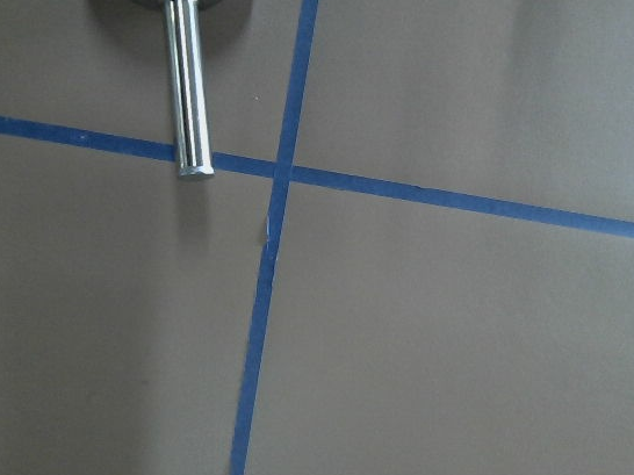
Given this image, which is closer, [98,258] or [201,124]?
[201,124]

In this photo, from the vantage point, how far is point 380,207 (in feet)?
1.099

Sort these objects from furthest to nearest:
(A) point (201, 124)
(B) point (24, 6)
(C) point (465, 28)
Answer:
(C) point (465, 28) > (B) point (24, 6) > (A) point (201, 124)

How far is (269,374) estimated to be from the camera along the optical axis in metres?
0.328

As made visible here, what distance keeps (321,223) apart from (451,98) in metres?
0.114

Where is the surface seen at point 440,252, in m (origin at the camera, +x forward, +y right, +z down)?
(0.341, 0.078, 0.010)

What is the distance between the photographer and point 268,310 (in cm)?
32.7

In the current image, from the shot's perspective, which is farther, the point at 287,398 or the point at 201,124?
the point at 287,398

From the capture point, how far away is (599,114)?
13.94 inches

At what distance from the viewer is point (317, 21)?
12.88 inches

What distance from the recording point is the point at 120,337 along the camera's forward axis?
0.315m

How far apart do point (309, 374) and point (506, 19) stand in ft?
0.843

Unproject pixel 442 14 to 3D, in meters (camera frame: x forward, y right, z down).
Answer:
(0.338, 0.079, -0.140)

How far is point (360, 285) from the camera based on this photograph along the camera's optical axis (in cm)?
33.5

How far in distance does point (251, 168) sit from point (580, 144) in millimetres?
214

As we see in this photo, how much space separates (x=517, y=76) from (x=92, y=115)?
26.3 cm

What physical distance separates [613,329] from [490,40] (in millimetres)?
206

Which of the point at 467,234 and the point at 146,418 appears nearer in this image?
the point at 146,418

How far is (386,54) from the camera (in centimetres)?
33.3

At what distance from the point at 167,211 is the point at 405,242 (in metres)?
0.147

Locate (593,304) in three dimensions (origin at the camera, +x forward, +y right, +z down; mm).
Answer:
(356, 183, 45)

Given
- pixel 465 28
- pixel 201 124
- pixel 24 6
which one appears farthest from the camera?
pixel 465 28

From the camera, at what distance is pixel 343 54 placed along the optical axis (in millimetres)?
330
